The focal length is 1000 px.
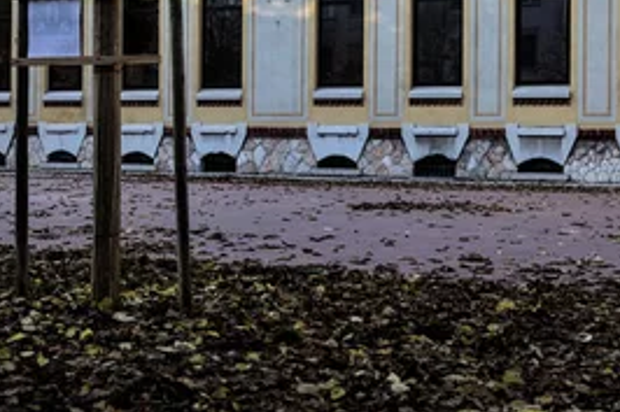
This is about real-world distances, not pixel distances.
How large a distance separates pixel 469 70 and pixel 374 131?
87.2 inches

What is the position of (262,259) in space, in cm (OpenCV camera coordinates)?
(-38, 42, 810)

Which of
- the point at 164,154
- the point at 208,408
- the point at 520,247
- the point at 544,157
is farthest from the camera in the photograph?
the point at 164,154

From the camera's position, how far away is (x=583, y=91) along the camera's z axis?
1775cm

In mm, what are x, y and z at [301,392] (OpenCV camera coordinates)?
(-31, 748, 4114)

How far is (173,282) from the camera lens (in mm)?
6728

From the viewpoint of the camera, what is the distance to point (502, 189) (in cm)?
1656

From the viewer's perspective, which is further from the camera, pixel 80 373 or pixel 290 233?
pixel 290 233

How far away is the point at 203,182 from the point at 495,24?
6.14 m

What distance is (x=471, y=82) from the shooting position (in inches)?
731

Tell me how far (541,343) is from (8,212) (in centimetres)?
868

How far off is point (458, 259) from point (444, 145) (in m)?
11.0

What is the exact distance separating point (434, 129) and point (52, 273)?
41.2 ft

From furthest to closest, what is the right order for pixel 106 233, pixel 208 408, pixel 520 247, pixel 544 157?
1. pixel 544 157
2. pixel 520 247
3. pixel 106 233
4. pixel 208 408

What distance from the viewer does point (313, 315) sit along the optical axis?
5681 millimetres

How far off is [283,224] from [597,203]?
5.09 metres

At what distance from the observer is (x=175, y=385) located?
420cm

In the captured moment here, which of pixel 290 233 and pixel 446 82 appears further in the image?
pixel 446 82

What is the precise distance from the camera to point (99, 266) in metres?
5.81

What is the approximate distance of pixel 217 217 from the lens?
11727 millimetres

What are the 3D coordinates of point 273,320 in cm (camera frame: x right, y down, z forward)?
(-20, 62, 554)

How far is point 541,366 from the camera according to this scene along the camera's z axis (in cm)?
451

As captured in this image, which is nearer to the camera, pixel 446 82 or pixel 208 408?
pixel 208 408
